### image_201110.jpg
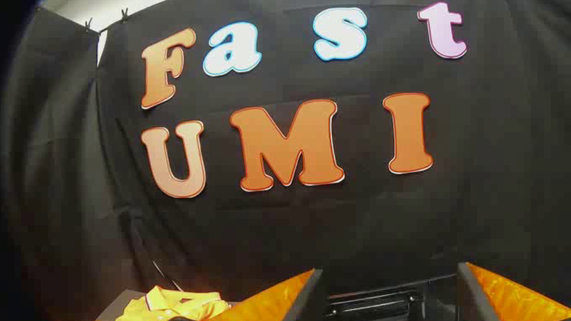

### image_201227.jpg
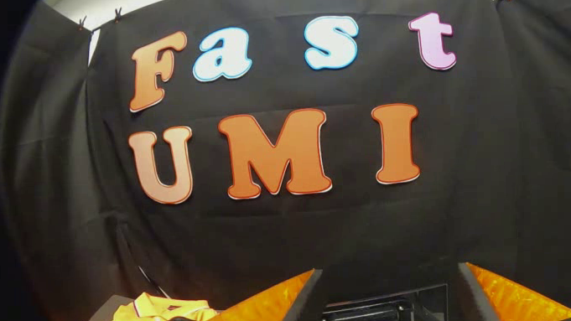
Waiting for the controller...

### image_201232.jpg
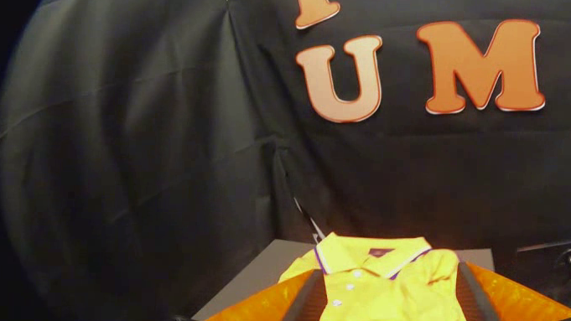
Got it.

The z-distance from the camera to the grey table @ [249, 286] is 15.6 inches.
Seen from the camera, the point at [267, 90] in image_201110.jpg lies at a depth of 36.9 inches.
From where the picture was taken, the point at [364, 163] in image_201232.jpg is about 38.9 inches away.
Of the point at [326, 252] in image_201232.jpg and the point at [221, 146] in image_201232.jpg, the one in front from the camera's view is the point at [326, 252] in image_201232.jpg.
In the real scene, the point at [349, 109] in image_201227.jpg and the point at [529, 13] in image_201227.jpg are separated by 36.4 inches, point to point.
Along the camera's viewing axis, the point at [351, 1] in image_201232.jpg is 30.5 inches out.
